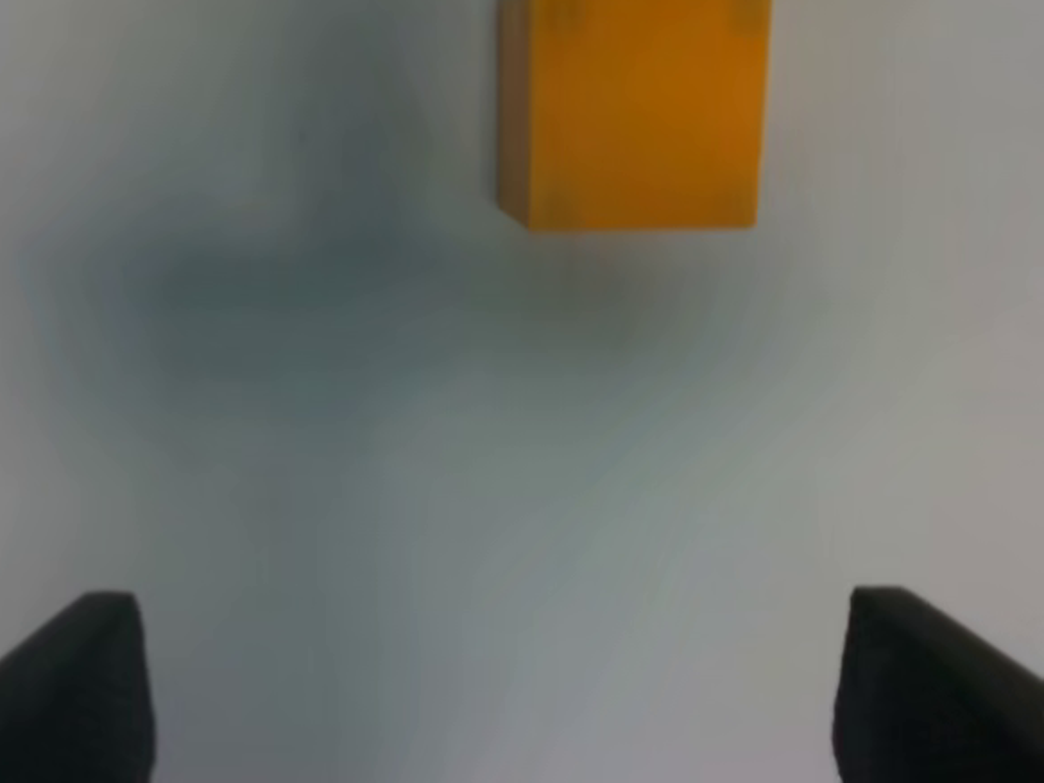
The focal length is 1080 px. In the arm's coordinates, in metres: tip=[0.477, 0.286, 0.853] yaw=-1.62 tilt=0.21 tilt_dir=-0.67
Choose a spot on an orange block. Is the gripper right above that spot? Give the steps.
Orange block: at (633, 76)
Going straight down, the gripper lands at: (429, 373)
Error right in the image ≈ 0.032 m
Error up in the image ≈ 0.062 m
Image right, in the arm's axes = (cos(yaw), sin(yaw)) = (cos(-1.62), sin(-1.62)) = (-0.049, -0.999)
Image up, in the arm's axes = (-sin(yaw), cos(yaw)) = (0.999, -0.049)
Move = error right × image right + error up × image up = 0.032 × (-0.049, -0.999) + 0.062 × (0.999, -0.049) = (0.060, -0.035) m
New position = tip + move = (0.477, 0.286) + (0.060, -0.035) = (0.537, 0.251) m
Distance to move = √(0.060² + (-0.035)²) = 0.069 m
Lined up (within 0.02 m)? 0.069 ≥ 0.02, so no
